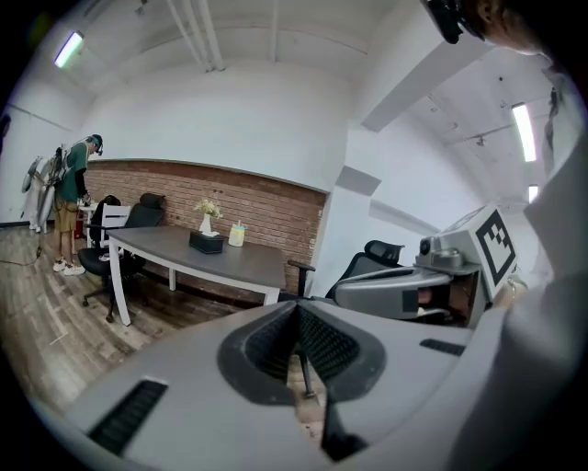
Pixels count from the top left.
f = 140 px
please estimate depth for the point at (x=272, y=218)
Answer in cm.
138 cm.
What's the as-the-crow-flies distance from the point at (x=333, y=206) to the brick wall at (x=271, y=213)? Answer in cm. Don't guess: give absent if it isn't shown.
61 cm.
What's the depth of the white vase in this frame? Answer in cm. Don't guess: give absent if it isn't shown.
111 cm.
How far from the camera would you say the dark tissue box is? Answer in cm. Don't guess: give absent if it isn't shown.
73 cm.
